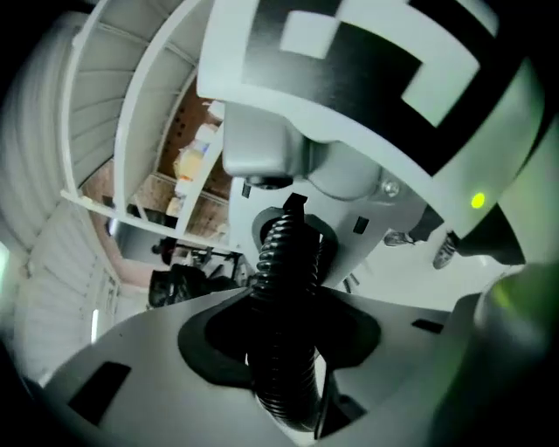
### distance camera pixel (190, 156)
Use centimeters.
Estimated at 56.0 cm.

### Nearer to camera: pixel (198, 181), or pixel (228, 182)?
Pixel (198, 181), by the look of it.

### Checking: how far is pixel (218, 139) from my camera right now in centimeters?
48.6 cm from the camera.

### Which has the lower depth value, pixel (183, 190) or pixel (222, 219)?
Pixel (183, 190) sits closer.

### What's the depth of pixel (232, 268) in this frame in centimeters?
226.4 cm.

